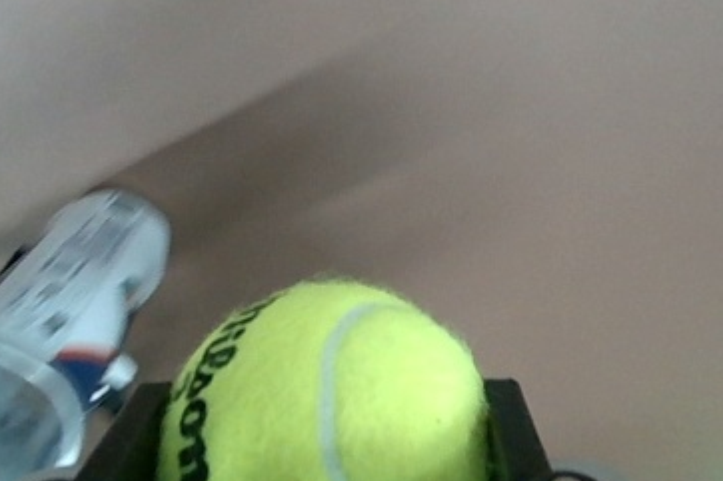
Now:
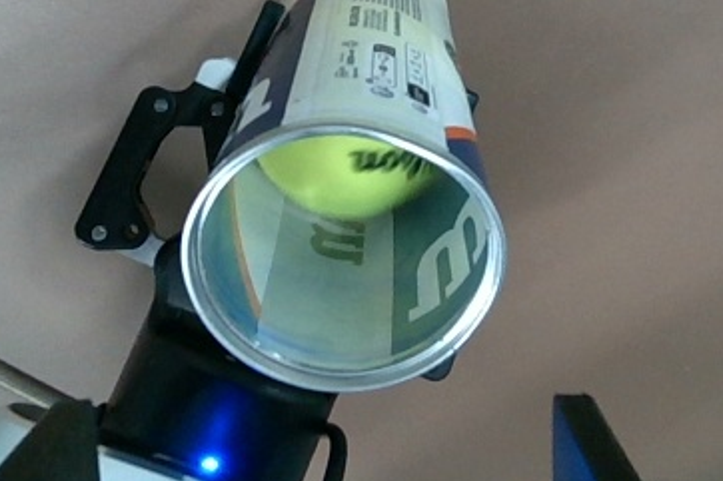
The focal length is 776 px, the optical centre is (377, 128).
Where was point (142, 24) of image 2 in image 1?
out of view
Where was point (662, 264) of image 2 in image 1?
hidden
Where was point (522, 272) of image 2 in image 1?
hidden
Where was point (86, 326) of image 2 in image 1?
out of view
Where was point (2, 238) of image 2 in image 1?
out of view
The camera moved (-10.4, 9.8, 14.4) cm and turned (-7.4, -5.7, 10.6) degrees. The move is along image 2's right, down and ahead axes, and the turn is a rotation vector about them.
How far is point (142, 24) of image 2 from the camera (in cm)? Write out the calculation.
In image 1: out of view, so can't triangulate
Depth ~ 37.0 cm
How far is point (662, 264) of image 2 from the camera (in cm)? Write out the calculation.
In image 1: hidden, so can't triangulate
Depth ~ 45.4 cm
